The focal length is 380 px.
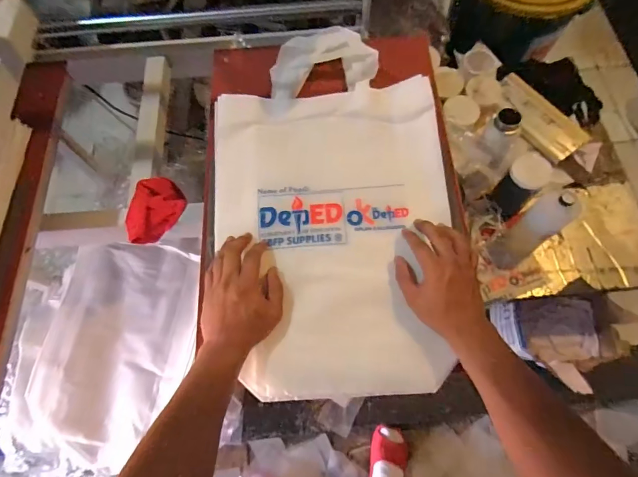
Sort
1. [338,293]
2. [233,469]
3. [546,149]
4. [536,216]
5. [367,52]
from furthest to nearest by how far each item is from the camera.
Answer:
[233,469]
[546,149]
[536,216]
[367,52]
[338,293]

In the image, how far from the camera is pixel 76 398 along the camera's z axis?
80.2cm

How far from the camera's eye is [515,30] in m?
1.252

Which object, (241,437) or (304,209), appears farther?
(241,437)

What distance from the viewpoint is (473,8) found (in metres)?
1.320

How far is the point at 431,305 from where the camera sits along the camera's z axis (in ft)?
1.604

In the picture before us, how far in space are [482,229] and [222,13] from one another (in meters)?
0.900

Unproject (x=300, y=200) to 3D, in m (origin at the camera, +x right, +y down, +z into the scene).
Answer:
(-0.029, -0.058, 0.578)

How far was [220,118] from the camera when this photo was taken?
60.9 cm

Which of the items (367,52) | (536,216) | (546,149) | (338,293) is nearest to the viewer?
(338,293)

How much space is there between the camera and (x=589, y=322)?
1184 mm

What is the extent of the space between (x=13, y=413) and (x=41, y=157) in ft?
2.085

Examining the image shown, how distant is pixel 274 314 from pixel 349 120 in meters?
0.335

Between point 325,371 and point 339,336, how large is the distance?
0.166 feet

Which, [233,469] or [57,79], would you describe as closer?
[57,79]

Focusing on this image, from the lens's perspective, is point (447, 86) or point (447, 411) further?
point (447, 411)

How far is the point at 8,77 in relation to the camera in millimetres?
574

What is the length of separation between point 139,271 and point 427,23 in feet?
3.976

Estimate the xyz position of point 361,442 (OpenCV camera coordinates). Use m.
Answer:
(0.146, 0.699, 1.287)

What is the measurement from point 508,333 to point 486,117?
0.635 m

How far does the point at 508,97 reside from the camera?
118.4cm

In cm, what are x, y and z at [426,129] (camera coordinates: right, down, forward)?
(16.7, -16.9, 58.6)

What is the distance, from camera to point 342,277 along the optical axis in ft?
1.796
